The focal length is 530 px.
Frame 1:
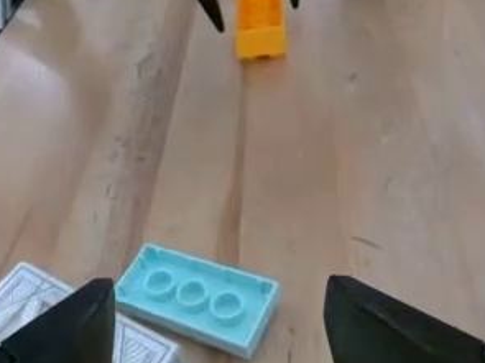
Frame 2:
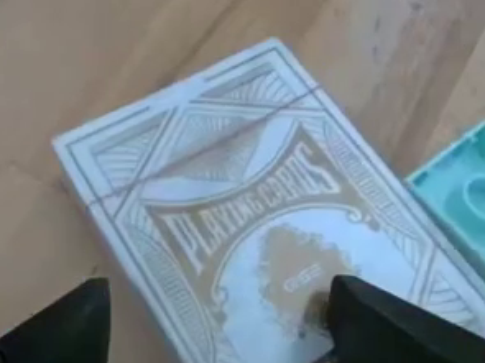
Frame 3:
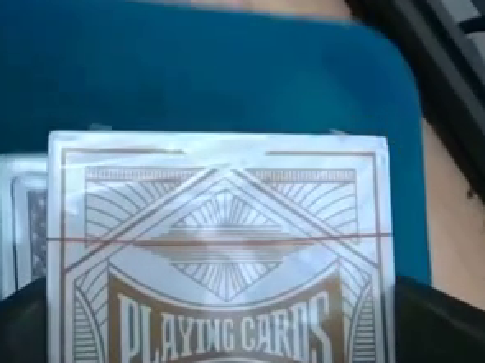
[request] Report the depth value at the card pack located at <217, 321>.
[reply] around 3.7 inches
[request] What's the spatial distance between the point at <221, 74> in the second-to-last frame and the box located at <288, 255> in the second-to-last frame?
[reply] around 1.9 inches
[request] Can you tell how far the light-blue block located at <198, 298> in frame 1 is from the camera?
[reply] around 8.6 inches
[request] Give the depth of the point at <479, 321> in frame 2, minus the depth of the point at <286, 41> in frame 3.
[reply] -0.9 inches
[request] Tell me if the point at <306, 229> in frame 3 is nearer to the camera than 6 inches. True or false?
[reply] true
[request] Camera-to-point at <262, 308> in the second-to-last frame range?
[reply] around 4.2 inches
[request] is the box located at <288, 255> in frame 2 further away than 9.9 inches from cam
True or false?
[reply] false
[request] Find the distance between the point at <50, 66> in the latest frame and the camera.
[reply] around 4.6 inches
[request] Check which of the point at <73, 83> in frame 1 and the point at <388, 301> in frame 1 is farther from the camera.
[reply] the point at <73, 83> in frame 1
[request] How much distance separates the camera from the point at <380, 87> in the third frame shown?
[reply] around 5.6 inches
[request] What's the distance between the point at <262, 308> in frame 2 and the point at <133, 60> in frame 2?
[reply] around 3.3 inches
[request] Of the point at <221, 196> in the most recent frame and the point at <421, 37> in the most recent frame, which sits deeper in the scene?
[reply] the point at <421, 37> in the most recent frame
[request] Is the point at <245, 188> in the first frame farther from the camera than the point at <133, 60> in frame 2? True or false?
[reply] true
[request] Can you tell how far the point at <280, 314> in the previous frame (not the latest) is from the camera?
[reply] around 4.2 inches
